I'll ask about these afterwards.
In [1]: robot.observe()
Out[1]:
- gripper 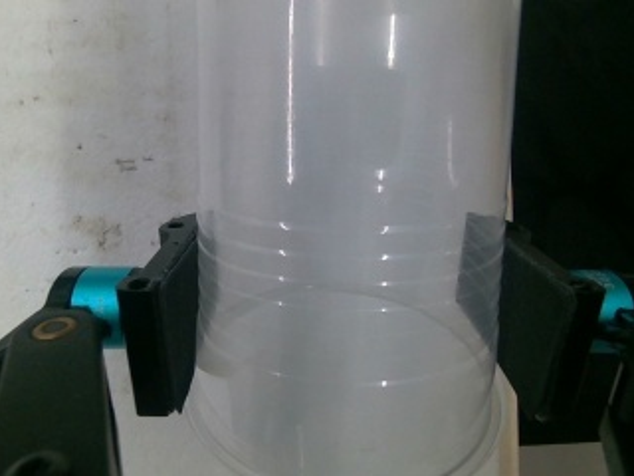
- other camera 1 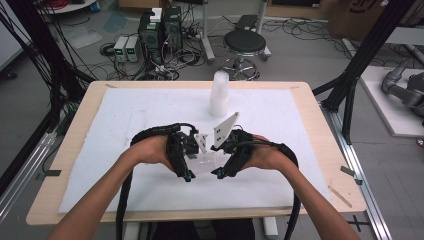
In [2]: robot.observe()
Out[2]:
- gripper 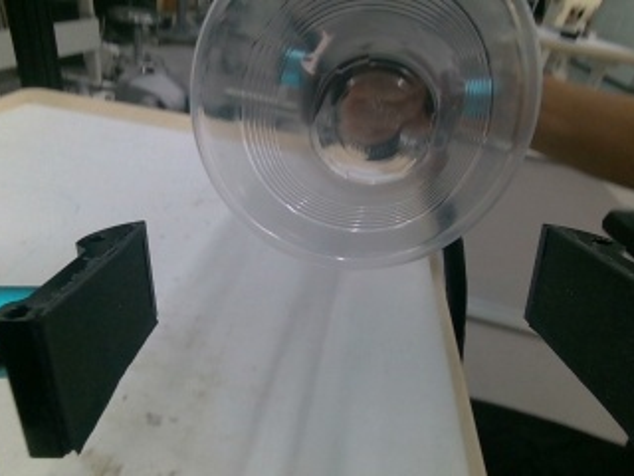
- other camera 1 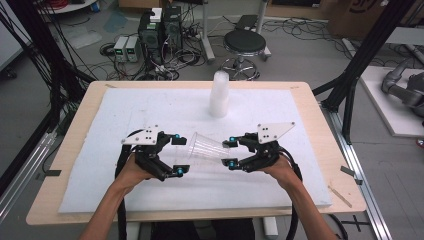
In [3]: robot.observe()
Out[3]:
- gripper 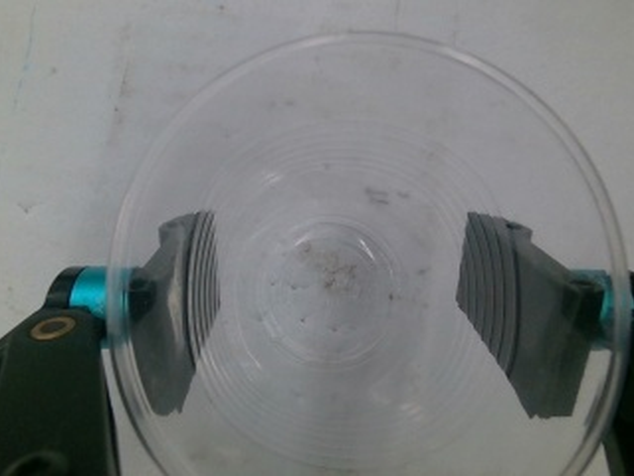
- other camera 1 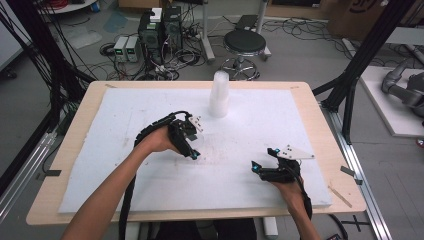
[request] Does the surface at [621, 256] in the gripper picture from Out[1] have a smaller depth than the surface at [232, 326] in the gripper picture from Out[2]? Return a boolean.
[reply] False
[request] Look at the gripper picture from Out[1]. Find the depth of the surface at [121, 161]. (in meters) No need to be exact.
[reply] Roughly 0.18 m
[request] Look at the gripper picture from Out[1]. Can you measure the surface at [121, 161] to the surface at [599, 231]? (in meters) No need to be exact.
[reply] Roughly 0.36 m
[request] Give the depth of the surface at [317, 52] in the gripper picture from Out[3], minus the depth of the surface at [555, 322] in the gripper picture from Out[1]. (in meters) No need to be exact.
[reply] 0.08 m
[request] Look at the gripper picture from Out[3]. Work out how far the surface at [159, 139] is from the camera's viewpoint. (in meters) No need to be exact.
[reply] Roughly 0.15 m
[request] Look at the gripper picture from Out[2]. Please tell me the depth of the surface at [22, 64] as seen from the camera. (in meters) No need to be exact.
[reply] Roughly 1.15 m
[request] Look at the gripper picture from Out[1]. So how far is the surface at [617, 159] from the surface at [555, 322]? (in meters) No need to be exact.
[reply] Roughly 0.34 m
